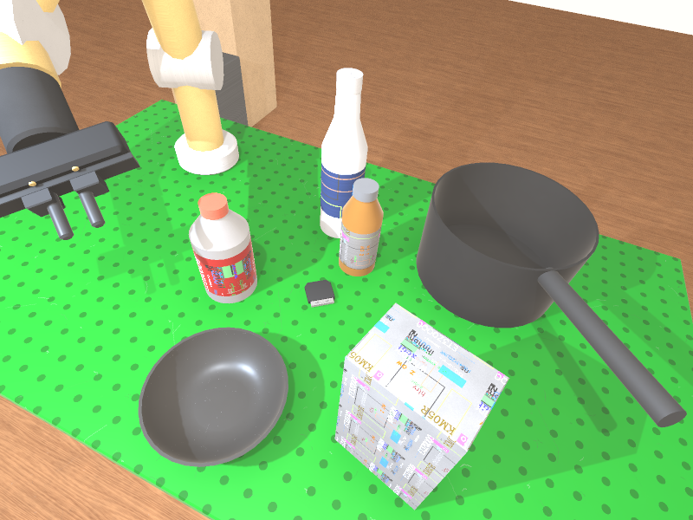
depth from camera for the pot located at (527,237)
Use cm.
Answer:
~60.2cm.
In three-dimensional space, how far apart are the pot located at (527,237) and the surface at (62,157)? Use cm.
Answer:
~58.0cm.
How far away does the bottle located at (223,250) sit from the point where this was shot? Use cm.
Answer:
~43.7cm.
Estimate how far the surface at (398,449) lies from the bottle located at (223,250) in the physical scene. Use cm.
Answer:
~26.8cm.
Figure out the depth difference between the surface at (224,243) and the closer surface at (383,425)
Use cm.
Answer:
~13.4cm.
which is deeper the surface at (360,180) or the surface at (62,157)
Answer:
The surface at (360,180).
